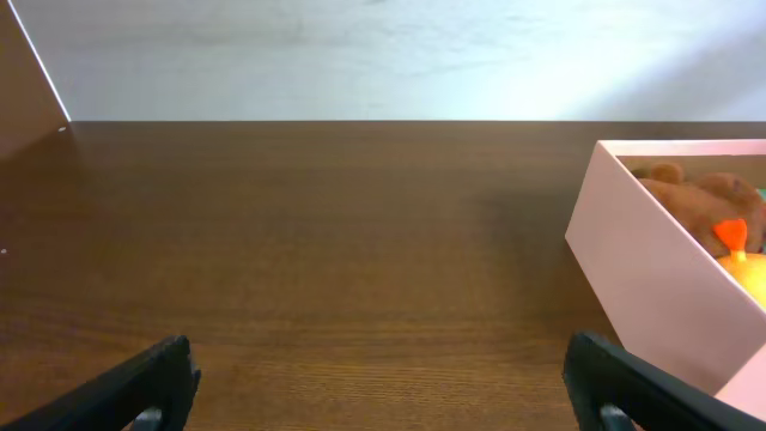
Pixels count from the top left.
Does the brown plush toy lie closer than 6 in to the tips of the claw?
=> No
